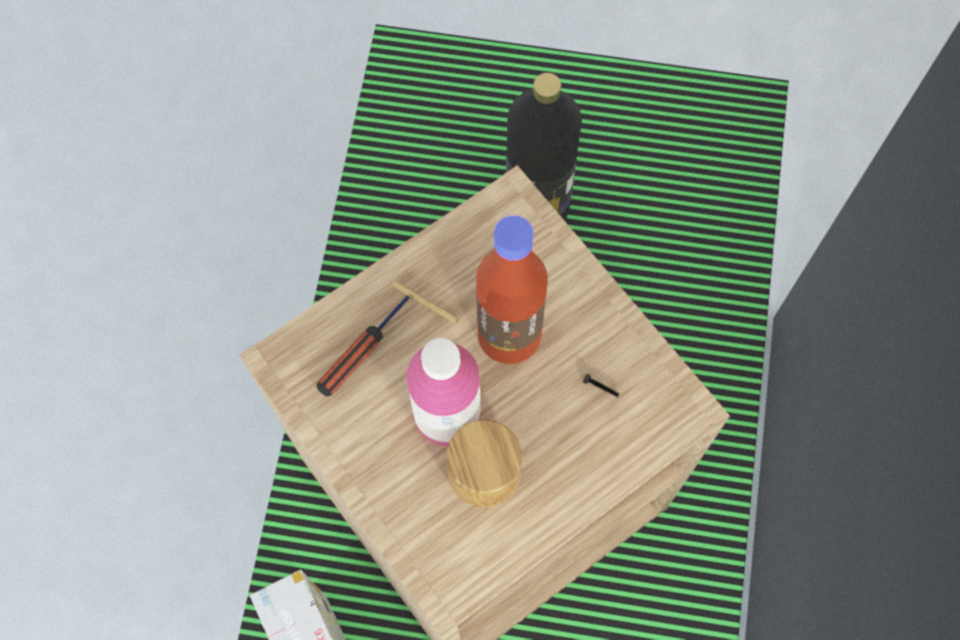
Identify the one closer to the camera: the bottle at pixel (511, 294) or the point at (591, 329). The bottle at pixel (511, 294)
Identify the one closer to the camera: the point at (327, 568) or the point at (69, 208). The point at (327, 568)
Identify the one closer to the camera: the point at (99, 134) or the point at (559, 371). The point at (559, 371)
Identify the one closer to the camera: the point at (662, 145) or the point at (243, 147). The point at (662, 145)
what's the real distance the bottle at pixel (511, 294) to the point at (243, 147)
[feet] Approx. 6.1 feet
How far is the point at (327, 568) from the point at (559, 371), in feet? Approx. 1.7 feet
